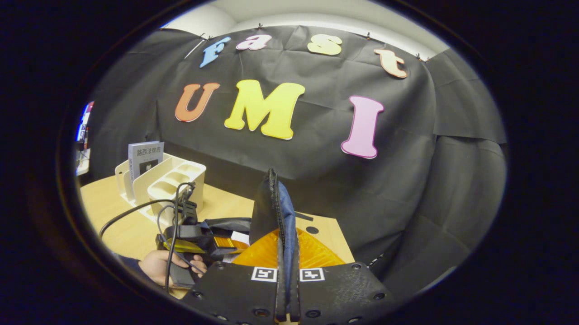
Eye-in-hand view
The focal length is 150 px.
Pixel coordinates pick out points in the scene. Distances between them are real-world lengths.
measured distance pixel (x=322, y=137) to pixel (x=204, y=134): 60.0 centimeters
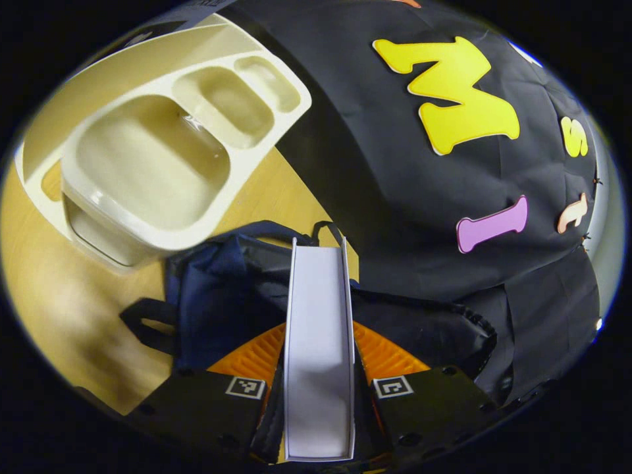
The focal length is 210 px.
measured distance pixel (x=231, y=305) to pixel (x=333, y=287): 13.4 centimeters
